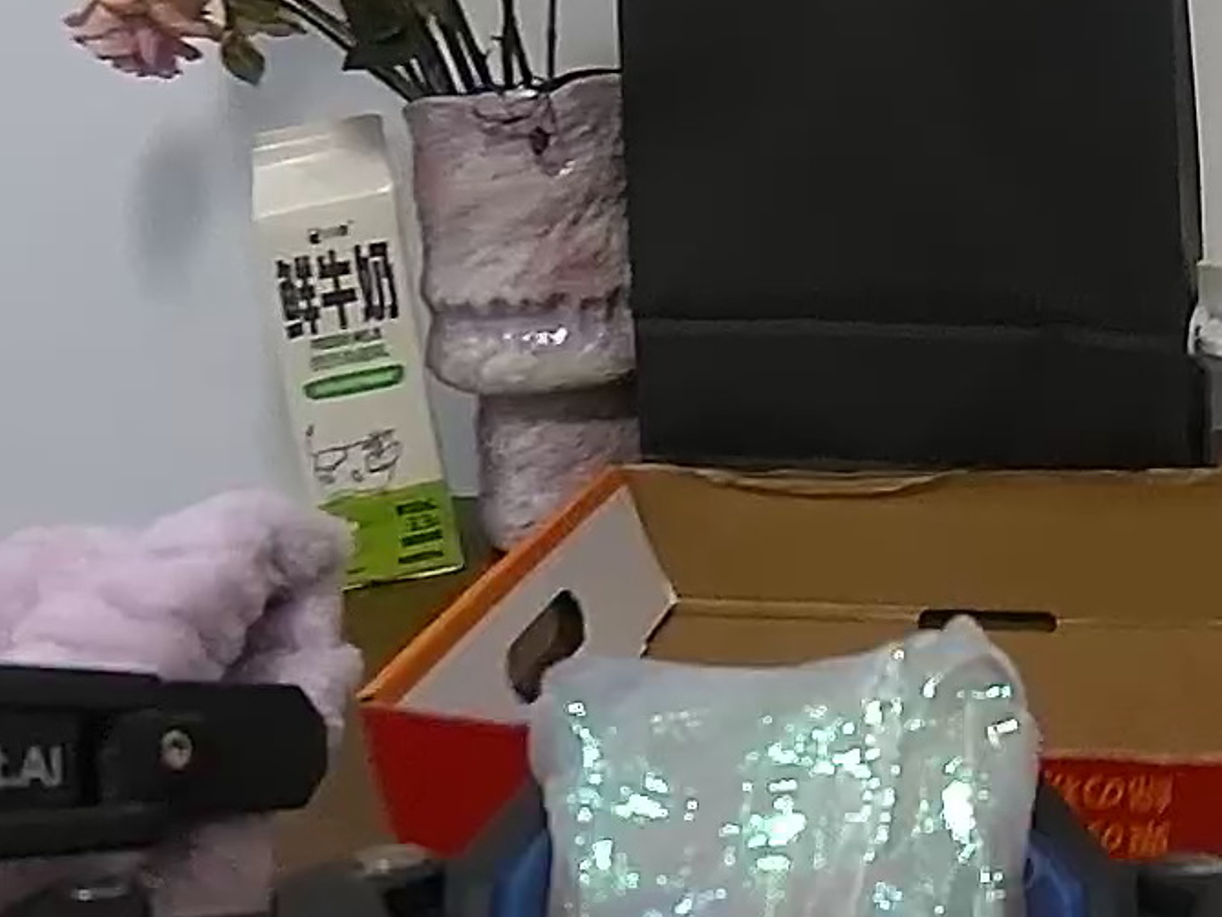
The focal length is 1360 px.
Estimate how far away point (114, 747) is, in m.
0.127
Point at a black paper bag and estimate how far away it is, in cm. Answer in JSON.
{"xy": [913, 196], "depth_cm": 55.7}
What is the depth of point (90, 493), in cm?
98.5
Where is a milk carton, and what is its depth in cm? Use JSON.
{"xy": [324, 196], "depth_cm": 61.9}
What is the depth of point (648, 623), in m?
0.584
